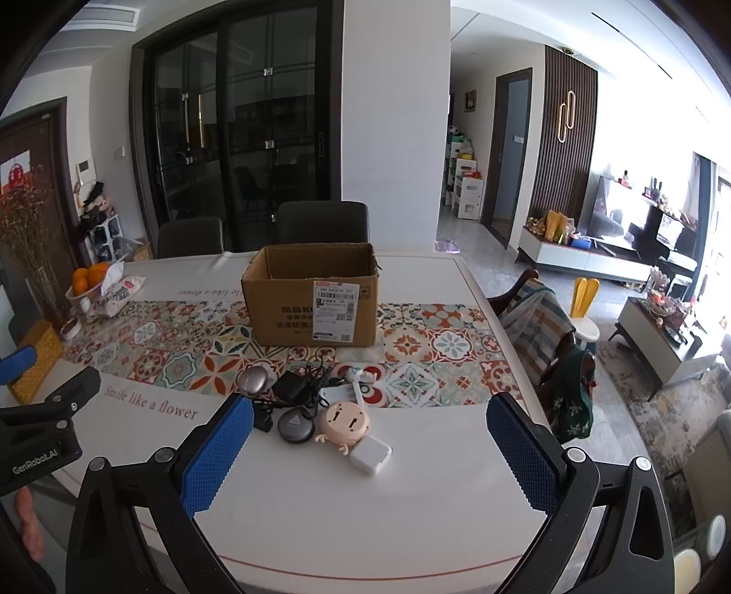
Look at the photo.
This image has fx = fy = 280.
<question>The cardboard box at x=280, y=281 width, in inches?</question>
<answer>The cardboard box at x=280, y=281: about 8.9 inches.</answer>
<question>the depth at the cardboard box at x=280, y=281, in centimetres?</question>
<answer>It's roughly 43.3 centimetres from the lens.</answer>
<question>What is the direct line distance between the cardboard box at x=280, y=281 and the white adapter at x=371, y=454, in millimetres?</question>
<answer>Somewhere around 293 millimetres.</answer>
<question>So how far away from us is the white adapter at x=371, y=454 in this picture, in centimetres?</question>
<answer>Approximately 33.2 centimetres.</answer>
